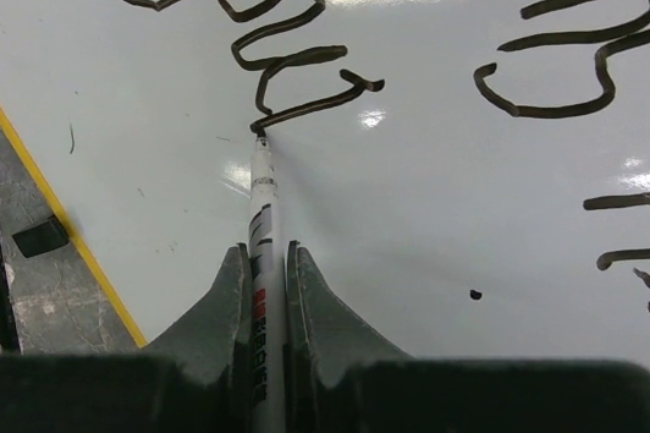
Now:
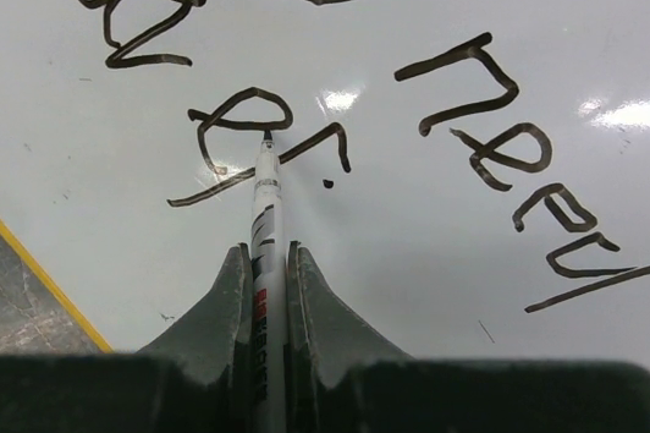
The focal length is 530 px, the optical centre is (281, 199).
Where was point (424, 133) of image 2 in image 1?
[602, 267]
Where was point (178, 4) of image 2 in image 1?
[350, 84]
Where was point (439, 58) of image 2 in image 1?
[641, 195]
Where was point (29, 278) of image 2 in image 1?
[106, 313]
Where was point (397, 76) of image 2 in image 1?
[586, 204]
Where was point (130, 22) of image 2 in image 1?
[288, 92]
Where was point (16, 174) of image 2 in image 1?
[121, 217]
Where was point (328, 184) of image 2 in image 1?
[475, 295]
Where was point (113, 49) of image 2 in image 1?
[262, 115]
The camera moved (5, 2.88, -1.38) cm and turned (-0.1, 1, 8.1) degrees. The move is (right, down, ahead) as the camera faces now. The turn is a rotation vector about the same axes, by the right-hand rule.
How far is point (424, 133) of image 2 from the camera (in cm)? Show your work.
Match in image 1: (602, 267)
Lens distortion: small
With the camera's turn undone = (602, 267) rotated by (0.1, -1, -8.1) degrees = (596, 221)
Parallax in x = 596 - 424 = 172 px
Pixels from centre = 596 - 281 = 315 px
Depth = (focal length * move right - pixels from centre * move ahead) / parallax = (530 * 5 - 315 * (-1.38)) / 172 = (2650 - (-434.7)) / 172 = 3084.7 / 172 = 17.9 cm
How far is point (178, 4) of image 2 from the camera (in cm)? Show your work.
Match in image 1: (350, 84)
Lens distortion: small
With the camera's turn undone = (350, 84) rotated by (0.1, -1, -8.1) degrees = (324, 75)
Parallax in x = 324 - 178 = 146 px
Pixels from centre = 324 - 281 = 43 px
Depth = (focal length * move right - pixels from centre * move ahead) / parallax = (530 * 5 - 43 * (-1.38)) / 146 = (2650 - (-59.34)) / 146 = 2709.34 / 146 = 18.6 cm
